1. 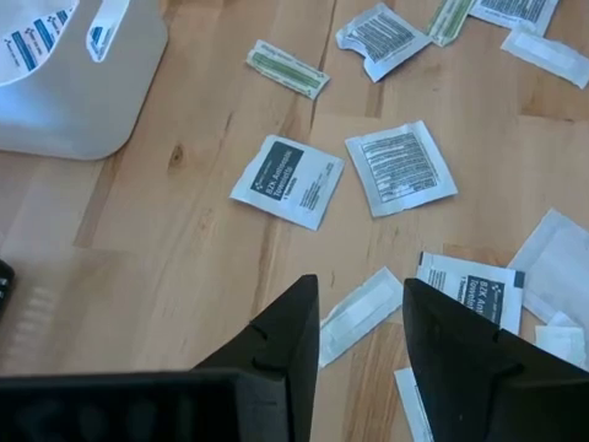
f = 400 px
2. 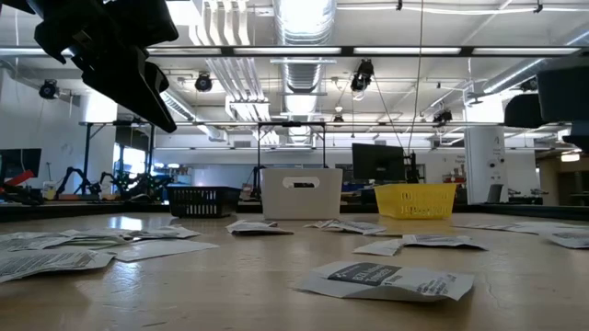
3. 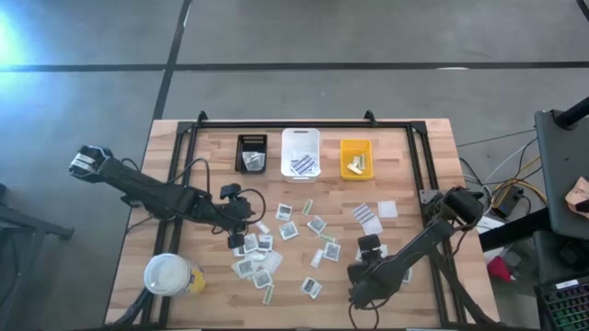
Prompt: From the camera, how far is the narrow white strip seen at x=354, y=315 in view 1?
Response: ~8.3 inches

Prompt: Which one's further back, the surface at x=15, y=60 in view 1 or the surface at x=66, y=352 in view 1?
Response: the surface at x=15, y=60 in view 1

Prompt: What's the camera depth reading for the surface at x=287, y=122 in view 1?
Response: ~10.3 inches

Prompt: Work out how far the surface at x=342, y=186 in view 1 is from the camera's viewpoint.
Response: ~9.4 inches

